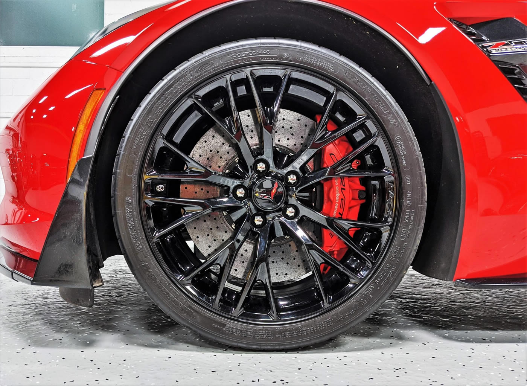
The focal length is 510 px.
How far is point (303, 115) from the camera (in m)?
1.138
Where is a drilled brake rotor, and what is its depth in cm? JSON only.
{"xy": [221, 221], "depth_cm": 115.3}
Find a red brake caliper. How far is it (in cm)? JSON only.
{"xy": [338, 196], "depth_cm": 111.2}
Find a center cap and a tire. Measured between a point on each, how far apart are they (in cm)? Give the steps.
Center cap: at (268, 194), depth ≈ 103.5 cm
Tire: at (159, 264), depth ≈ 102.9 cm
Difference in the image plane ≈ 26.5 cm
Depth difference = 103.5 - 102.9 = 0.6 cm
Straight-line distance = √(difference in the image plane² + depth difference²) = √(26.5² + 0.6²) = 26.5 cm
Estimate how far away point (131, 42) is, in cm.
100.9
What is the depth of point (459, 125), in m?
1.000
